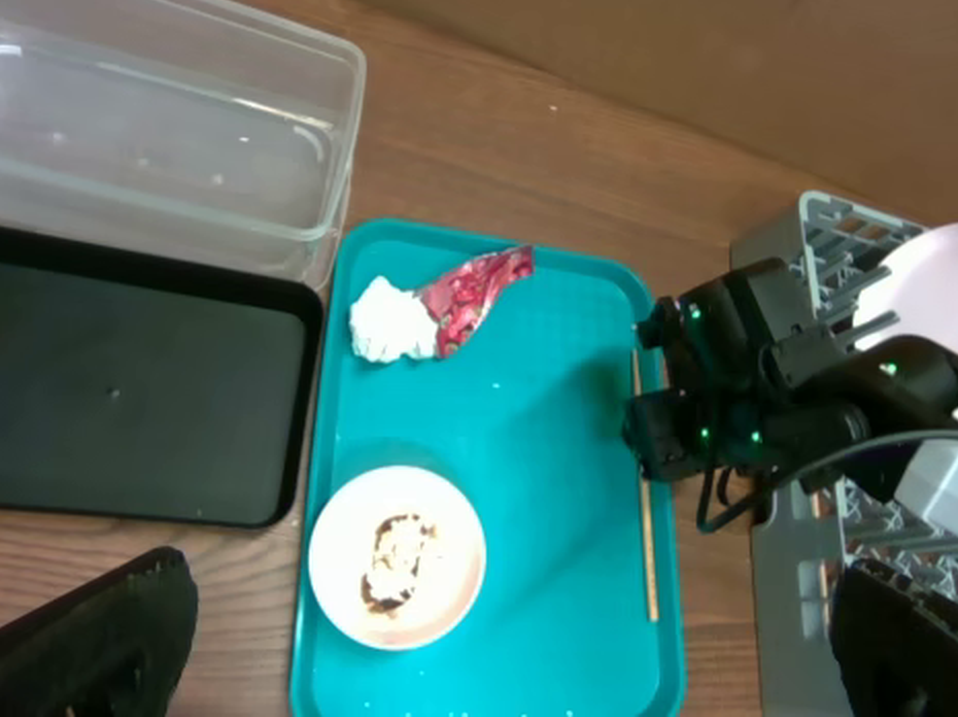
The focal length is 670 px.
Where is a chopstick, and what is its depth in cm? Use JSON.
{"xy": [654, 615], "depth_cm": 55.7}
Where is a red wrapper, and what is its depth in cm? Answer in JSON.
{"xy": [458, 297], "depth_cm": 57.1}
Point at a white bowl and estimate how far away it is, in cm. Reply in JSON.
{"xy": [394, 491], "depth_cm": 48.3}
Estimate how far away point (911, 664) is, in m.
0.08
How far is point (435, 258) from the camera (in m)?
0.60
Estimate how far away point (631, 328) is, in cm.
65.1
